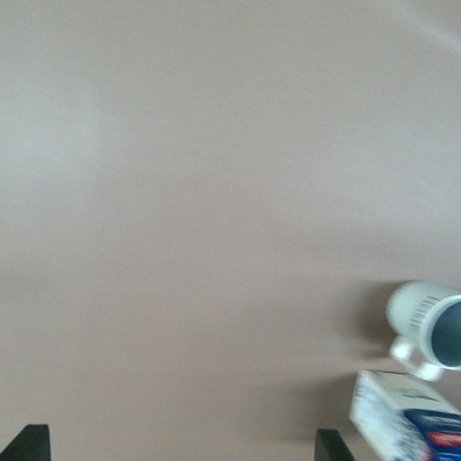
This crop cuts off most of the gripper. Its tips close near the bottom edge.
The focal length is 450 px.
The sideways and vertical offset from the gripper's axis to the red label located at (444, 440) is 9.1 in right and 4.3 in down.
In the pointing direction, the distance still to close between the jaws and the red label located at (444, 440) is 10.0 in.
